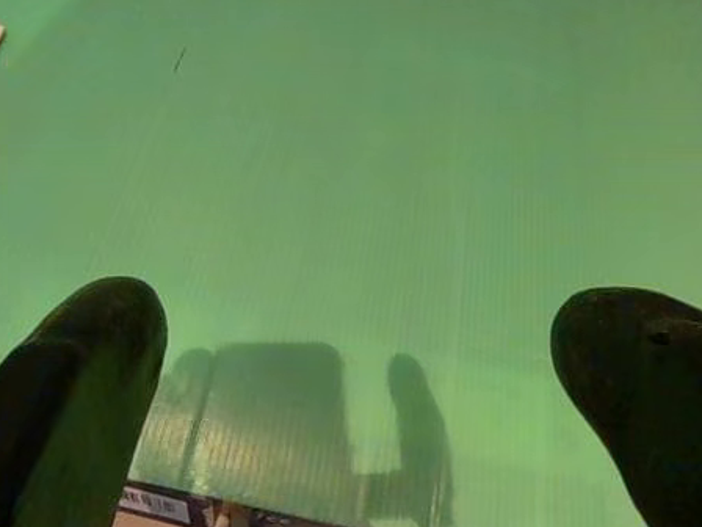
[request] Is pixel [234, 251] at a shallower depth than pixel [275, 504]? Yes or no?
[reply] No
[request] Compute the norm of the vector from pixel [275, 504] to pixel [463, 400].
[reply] Around 80 mm
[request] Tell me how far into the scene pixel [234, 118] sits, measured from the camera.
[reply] Around 305 mm
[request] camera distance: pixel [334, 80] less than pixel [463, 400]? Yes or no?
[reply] No
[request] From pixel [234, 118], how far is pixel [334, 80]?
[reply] Around 58 mm
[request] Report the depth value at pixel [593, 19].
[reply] Around 379 mm
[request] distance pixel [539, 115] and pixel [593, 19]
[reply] Around 95 mm
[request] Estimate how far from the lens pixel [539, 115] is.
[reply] Around 330 mm
